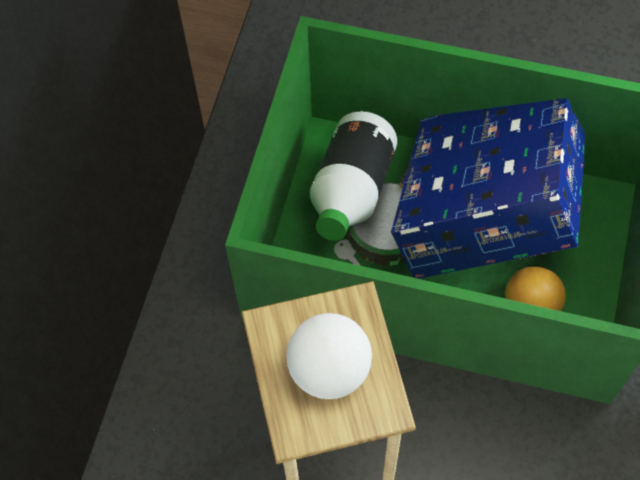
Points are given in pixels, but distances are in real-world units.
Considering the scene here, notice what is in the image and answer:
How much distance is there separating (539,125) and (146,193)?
2.730 ft

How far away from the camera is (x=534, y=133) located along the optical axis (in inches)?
42.32

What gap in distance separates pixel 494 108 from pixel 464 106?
0.032 meters

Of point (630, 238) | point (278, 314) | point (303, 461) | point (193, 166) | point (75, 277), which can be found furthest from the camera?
point (75, 277)

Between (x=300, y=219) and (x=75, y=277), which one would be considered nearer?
(x=300, y=219)

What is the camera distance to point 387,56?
1117 millimetres

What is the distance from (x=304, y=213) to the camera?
47.29 inches

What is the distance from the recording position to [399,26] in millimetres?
1311

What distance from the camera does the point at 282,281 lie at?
1041 millimetres

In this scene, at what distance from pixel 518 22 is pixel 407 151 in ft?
0.727

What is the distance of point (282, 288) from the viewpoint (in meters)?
1.056

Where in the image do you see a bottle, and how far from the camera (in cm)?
(352,173), 109.1 cm

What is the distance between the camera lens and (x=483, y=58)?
108.4 cm

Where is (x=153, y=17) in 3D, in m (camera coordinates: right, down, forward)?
(-0.238, -0.318, 1.601)

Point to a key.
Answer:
(345, 252)

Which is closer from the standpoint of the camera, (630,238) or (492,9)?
(630,238)

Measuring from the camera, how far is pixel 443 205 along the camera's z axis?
3.424 feet

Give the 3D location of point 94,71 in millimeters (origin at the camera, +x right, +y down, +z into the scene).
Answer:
(-286, -213, 1419)

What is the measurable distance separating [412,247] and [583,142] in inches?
8.76
